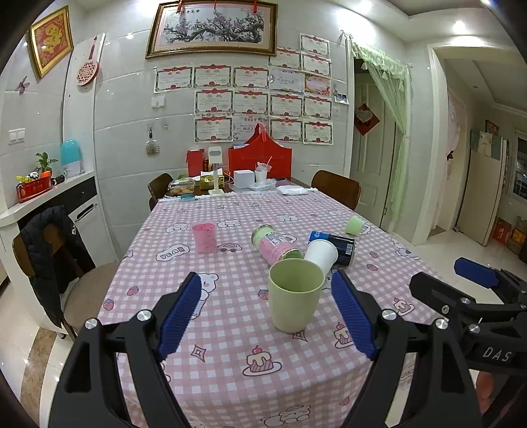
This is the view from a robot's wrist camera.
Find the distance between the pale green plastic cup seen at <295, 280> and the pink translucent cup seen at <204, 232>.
25.6 cm.
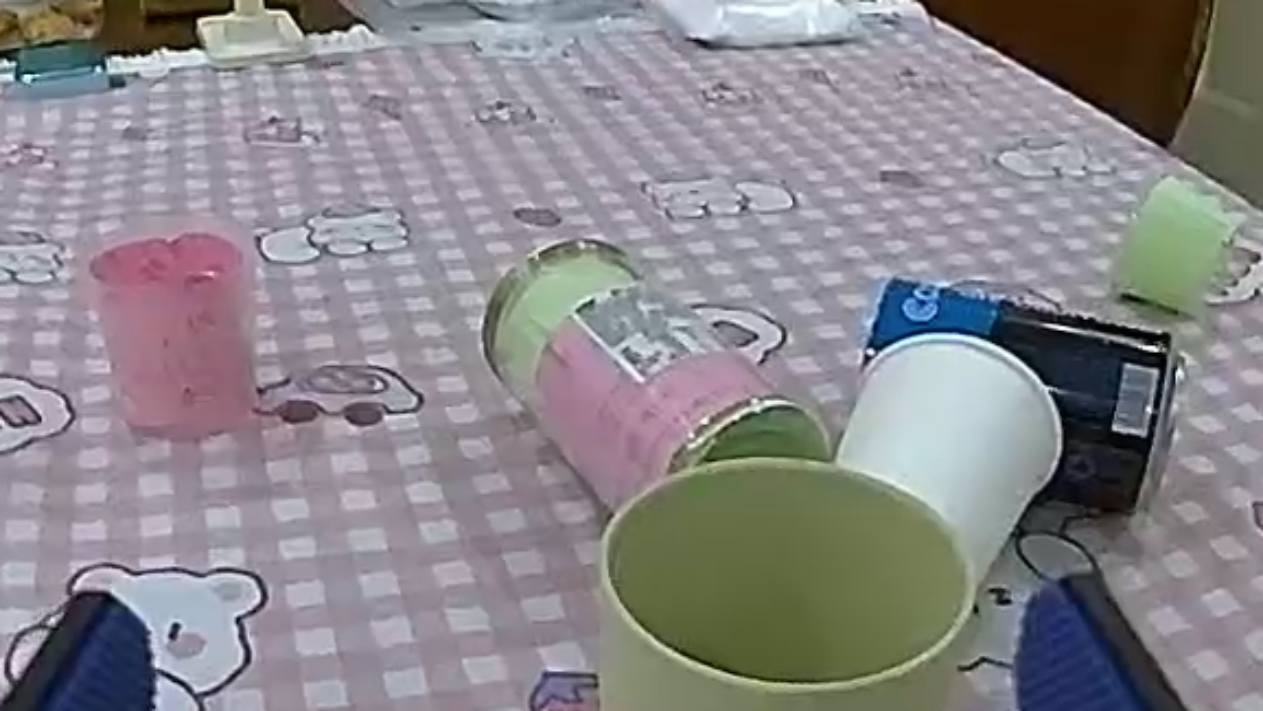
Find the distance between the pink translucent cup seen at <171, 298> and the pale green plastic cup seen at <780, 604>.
25.5 cm.
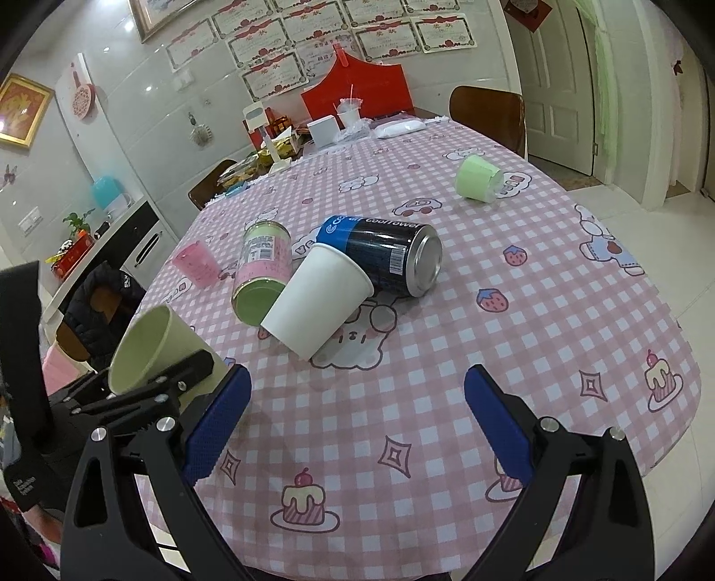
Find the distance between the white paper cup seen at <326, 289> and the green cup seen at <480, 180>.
23.4 cm.
